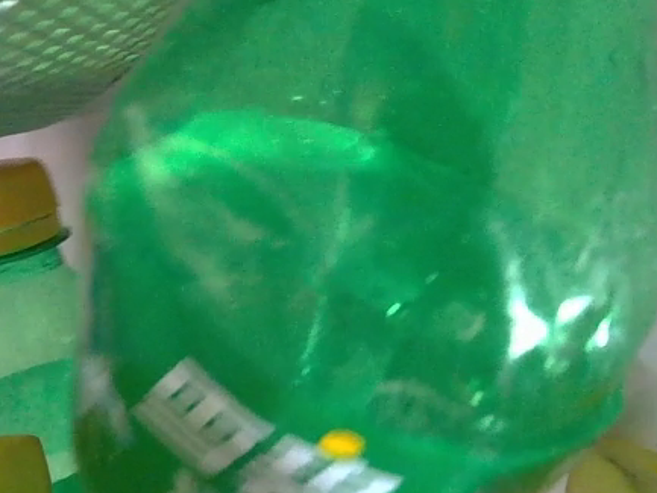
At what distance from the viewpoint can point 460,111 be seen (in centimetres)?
8.5

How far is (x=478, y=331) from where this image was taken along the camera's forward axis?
84 millimetres

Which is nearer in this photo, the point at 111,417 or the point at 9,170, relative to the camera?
the point at 111,417

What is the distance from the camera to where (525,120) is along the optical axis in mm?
82

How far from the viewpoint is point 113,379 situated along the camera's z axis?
0.091 metres

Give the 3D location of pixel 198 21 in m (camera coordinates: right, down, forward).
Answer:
(-0.023, -0.040, 0.106)

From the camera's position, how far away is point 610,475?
0.085 metres

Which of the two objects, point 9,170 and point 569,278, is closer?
point 569,278

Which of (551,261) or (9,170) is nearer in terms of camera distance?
(551,261)

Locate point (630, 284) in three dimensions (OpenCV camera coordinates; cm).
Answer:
(4.1, 0.5, 8.2)

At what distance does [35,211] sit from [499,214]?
9.7 cm

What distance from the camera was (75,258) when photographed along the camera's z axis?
16.6 centimetres

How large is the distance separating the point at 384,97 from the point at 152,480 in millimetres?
68

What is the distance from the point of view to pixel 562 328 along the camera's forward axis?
0.276 feet

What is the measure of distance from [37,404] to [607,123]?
119mm

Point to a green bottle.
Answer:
[395, 240]

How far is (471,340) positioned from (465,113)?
1.26 inches

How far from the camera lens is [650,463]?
3.26 inches
